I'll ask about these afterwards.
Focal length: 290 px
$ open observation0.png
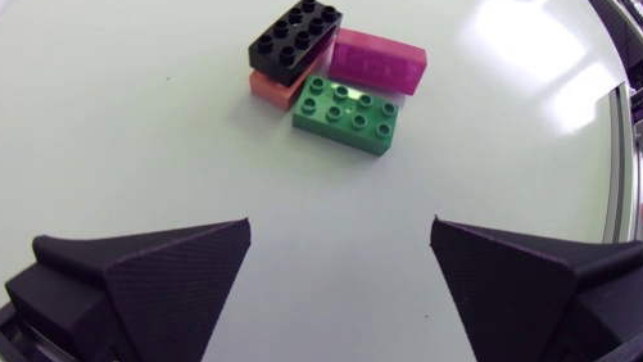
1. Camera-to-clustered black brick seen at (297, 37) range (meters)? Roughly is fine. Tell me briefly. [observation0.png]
It's roughly 0.16 meters from the lens.
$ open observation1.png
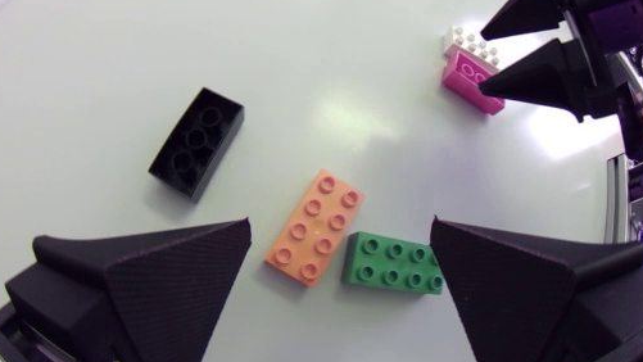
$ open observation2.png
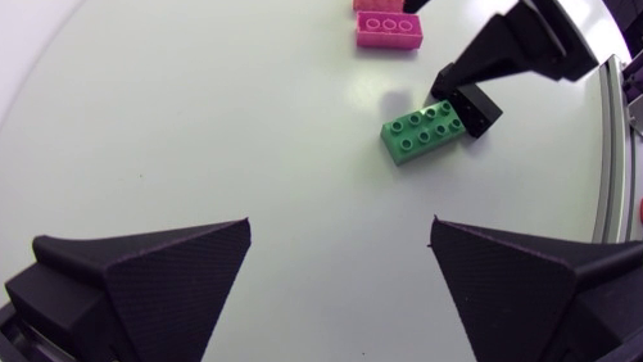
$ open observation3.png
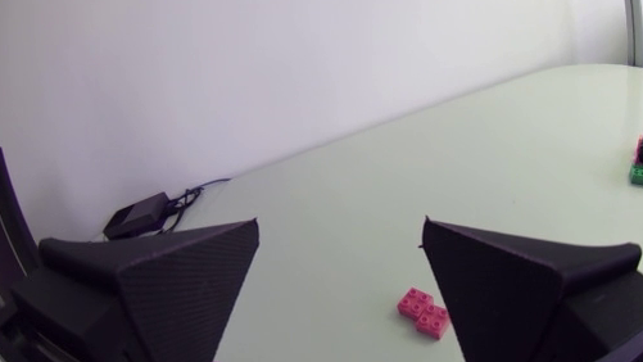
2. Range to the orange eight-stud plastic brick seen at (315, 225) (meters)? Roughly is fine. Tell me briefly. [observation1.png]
I'd estimate 0.16 meters.
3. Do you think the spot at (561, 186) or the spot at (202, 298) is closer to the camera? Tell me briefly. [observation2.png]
Pretty sure it's the spot at (202, 298).
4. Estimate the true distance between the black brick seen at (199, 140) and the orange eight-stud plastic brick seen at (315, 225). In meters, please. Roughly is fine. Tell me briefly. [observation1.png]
I get 0.08 meters.
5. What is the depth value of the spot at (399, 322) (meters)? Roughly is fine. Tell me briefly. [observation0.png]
That's 0.17 meters.
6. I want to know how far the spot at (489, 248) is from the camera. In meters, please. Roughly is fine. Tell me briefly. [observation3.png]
Around 0.07 meters.
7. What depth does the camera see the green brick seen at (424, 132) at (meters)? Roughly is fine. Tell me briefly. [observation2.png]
The depth is 0.21 meters.
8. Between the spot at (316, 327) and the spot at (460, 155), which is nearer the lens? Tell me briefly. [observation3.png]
Looks like the spot at (316, 327).
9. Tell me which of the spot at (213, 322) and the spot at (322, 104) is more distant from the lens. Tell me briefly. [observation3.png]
The farther one is the spot at (322, 104).
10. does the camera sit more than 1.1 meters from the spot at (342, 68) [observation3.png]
No.
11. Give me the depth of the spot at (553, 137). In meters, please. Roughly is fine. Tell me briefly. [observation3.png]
0.49 meters or so.
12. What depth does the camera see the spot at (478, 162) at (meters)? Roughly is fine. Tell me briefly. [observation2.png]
It's roughly 0.23 meters from the lens.
